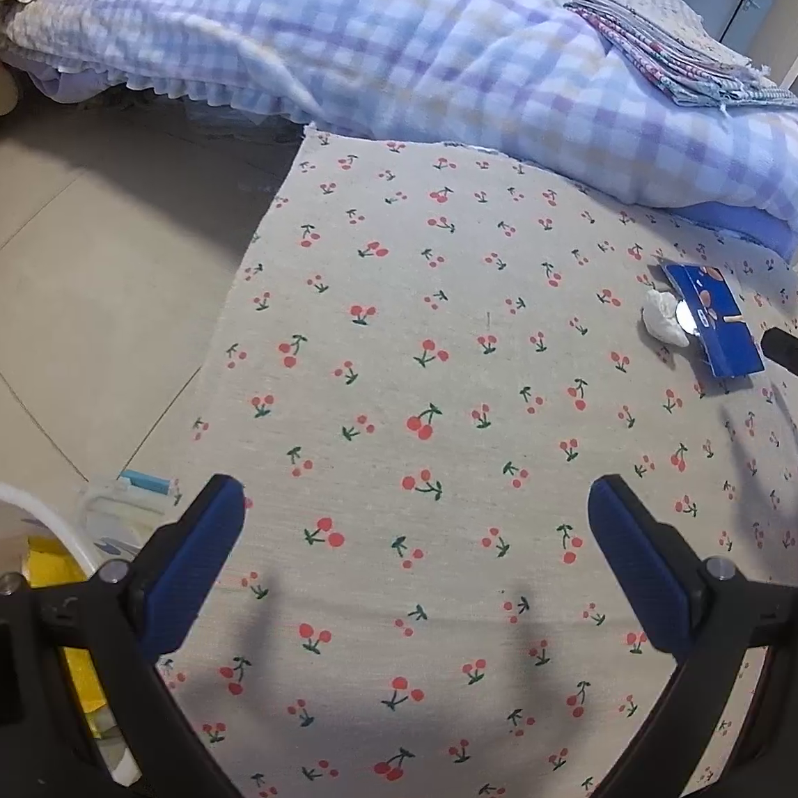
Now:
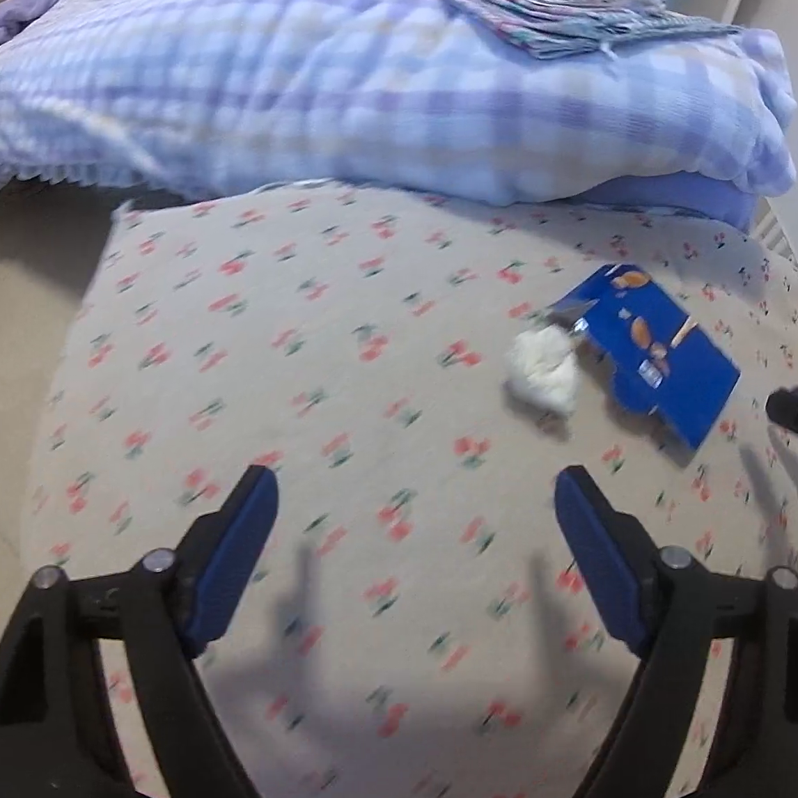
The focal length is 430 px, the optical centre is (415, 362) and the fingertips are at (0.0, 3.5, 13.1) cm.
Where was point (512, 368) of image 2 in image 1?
[646, 312]
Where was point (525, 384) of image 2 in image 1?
[655, 323]
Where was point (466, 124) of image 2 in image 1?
[620, 138]
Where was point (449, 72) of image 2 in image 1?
[610, 95]
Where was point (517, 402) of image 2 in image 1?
[647, 336]
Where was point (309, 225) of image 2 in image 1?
[494, 182]
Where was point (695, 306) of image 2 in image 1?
[747, 307]
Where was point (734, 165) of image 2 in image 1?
[791, 210]
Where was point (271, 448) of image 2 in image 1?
[489, 332]
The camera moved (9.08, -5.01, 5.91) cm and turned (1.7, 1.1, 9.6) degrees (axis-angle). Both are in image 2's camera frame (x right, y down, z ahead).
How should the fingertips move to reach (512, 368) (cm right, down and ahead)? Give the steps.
Match in image 1: (646, 312)
Lens distortion: too large to triangulate
Depth ≈ 18.7 cm
Right of the camera = (x - centre x) * depth / focal length = (512 - 415) * 18.7 / 430 = 4.2 cm
Down from the camera = (y - centre y) * depth / focal length = (368 - 362) * 18.7 / 430 = 0.3 cm
From the fingertips = (right, down, depth) - fingertips = (4.2, 0.3, 18.7) - (0.0, 3.5, 13.1) = (4.2, -3.2, 5.6) cm
Would the fingertips close on that exact spot? no
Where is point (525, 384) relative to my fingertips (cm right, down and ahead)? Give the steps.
Match in image 1: (655, 323)
Lens distortion: too large to triangulate
Depth ≈ 18.1 cm
Right of the camera = (x - centre x) * depth / focal length = (525 - 415) * 18.1 / 430 = 4.6 cm
Down from the camera = (y - centre y) * depth / focal length = (384 - 362) * 18.1 / 430 = 0.9 cm
From the fingertips = (right, down, depth) - fingertips = (4.6, 0.9, 18.1) - (0.0, 3.5, 13.1) = (4.6, -2.6, 5.0) cm
Would the fingertips close on that exact spot? no
